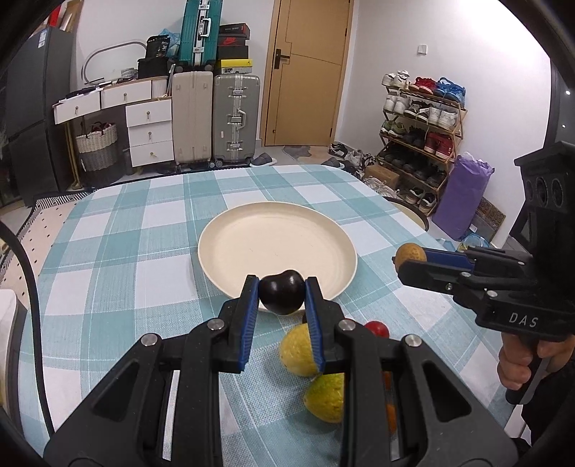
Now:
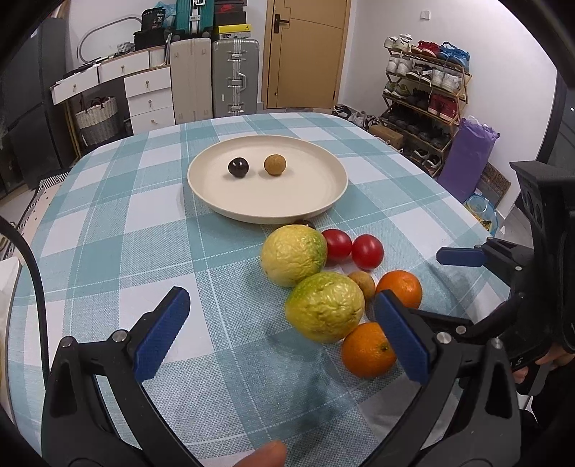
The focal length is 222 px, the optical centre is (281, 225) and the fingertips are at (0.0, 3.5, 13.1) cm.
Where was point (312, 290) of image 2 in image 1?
[331, 389]
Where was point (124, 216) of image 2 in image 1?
[133, 287]
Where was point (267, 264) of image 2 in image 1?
[288, 361]
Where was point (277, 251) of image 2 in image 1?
[297, 353]
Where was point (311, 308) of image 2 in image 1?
[329, 403]
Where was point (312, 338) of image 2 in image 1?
[328, 422]
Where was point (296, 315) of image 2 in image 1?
[316, 408]
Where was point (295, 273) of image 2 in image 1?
[313, 370]
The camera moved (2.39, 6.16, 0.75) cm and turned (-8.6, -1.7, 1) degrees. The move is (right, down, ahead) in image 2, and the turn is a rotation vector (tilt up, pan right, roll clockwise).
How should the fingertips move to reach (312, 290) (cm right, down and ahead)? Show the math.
In image 1: (331, 389)
Lens distortion: too large to triangulate
Estimated depth ≈ 14.2 cm
Right of the camera ≈ 2.1 cm
Down from the camera ≈ 4.4 cm
Offset = (right, down, depth) - fingertips = (2.1, 4.4, 14.2) - (0.0, 3.5, 13.1) = (2.1, 0.9, 1.1) cm
If I closed now, would that point be between the fingertips? maybe
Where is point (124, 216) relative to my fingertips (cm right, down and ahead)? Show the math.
In image 1: (133, 287)
Lens distortion: too large to triangulate
Estimated depth ≈ 24.5 cm
Right of the camera ≈ -21.2 cm
Down from the camera ≈ -1.2 cm
Offset = (right, down, depth) - fingertips = (-21.2, -1.2, 24.5) - (0.0, 3.5, 13.1) = (-21.2, -4.7, 11.4) cm
If I closed now, would that point be between the fingertips? no
